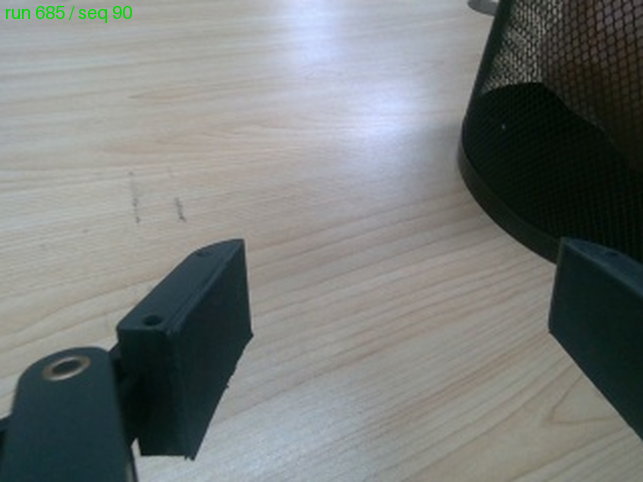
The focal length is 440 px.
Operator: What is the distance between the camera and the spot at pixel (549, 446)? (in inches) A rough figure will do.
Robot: 7 in
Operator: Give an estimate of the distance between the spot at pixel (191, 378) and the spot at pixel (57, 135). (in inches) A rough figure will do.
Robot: 10 in
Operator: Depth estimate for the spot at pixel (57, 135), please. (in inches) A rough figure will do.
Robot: 11 in
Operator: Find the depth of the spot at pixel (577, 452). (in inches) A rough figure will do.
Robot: 7 in
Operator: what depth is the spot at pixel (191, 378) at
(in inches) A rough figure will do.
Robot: 3 in
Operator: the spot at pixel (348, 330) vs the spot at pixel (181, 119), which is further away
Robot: the spot at pixel (181, 119)
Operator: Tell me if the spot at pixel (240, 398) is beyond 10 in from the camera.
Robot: no
